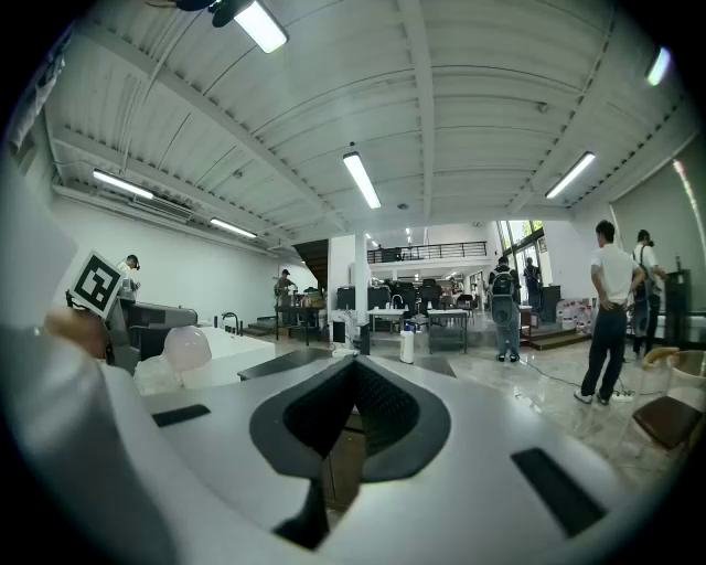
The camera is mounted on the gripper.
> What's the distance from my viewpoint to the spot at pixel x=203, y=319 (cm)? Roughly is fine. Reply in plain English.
Approximately 355 centimeters.
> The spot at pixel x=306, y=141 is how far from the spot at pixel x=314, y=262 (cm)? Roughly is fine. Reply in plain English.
It comes to 423 centimeters.
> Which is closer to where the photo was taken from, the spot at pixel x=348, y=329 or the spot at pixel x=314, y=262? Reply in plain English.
The spot at pixel x=348, y=329, by the look of it.
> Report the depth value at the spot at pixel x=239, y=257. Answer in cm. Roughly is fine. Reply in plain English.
476 centimeters or so.
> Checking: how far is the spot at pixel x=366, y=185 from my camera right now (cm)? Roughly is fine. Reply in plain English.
220 centimeters.
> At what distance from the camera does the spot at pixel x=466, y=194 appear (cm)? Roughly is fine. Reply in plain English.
Roughly 267 centimeters from the viewpoint.
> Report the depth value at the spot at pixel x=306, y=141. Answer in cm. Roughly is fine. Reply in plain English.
174 centimeters from the camera.
